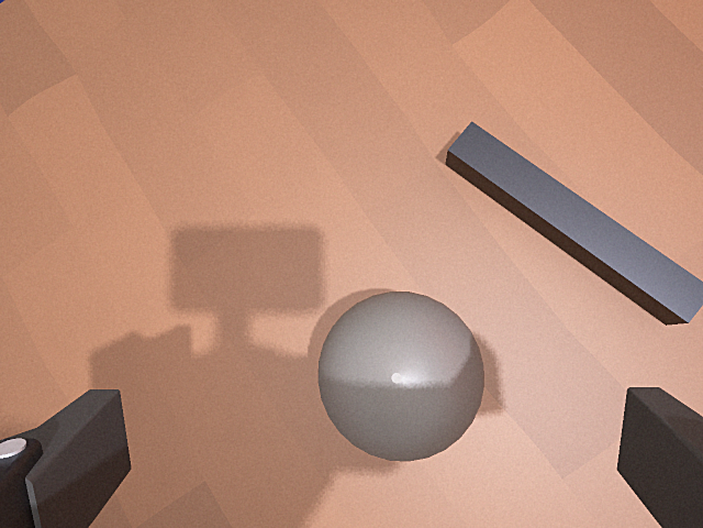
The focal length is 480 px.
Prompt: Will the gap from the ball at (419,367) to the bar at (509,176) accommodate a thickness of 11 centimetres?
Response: no

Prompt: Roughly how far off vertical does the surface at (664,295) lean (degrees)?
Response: 89

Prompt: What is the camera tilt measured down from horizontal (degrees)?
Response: 78

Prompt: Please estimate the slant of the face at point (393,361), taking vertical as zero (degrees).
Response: 81

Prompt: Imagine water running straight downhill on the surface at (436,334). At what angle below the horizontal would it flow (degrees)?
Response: 37

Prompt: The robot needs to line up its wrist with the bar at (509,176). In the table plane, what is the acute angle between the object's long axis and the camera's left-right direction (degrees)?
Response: 40

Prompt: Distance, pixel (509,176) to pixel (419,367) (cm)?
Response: 11

